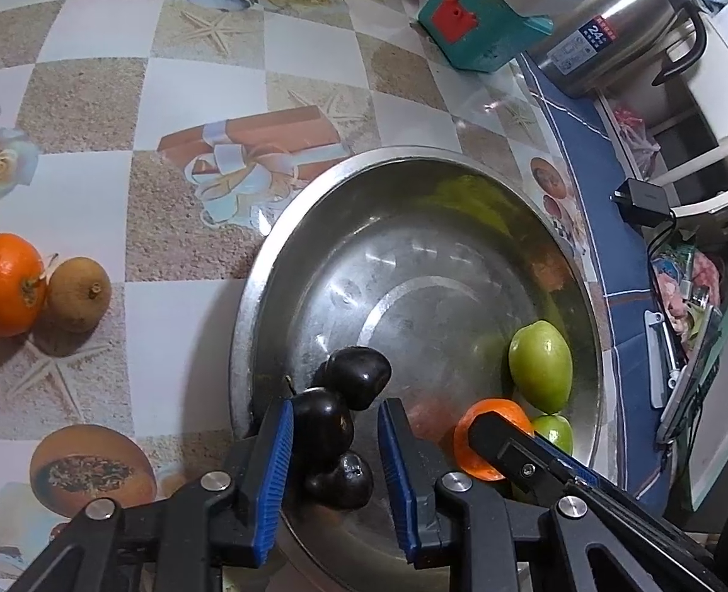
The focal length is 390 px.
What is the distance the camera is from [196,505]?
0.212 feet

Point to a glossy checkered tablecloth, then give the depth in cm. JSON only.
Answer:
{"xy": [92, 113], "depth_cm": 13.4}

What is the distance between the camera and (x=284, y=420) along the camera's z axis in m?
0.104

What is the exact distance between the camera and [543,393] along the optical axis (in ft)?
0.642

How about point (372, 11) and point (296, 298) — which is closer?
point (296, 298)

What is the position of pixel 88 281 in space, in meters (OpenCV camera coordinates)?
(-0.093, -0.006, 0.108)

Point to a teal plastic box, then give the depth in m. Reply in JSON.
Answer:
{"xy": [483, 23], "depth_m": 0.236}

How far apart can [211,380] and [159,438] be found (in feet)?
0.104

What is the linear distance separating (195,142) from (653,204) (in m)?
0.474

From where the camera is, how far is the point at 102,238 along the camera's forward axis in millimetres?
130

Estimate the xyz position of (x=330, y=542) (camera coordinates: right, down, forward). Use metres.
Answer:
(-0.012, 0.100, 0.134)

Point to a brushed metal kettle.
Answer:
(614, 26)

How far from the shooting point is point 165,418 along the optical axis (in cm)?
12.9

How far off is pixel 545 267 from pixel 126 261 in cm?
23.6

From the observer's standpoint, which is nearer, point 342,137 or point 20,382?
point 20,382

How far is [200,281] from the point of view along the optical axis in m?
0.148

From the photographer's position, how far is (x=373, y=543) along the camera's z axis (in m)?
0.154

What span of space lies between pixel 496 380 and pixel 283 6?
279 mm

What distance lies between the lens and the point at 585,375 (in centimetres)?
22.7

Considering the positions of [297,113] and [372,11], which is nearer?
[297,113]
